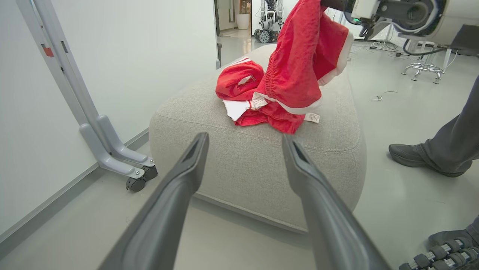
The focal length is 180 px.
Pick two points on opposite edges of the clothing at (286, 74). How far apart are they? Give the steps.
Real size: about 25.4 cm
Edge pixels: (235, 122), (341, 25)
Apparent size = sqrt((341 - 235)^2 + (122 - 25)^2) = 144 px
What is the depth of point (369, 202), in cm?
60.9
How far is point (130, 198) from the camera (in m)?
0.640
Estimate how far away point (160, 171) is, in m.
0.553
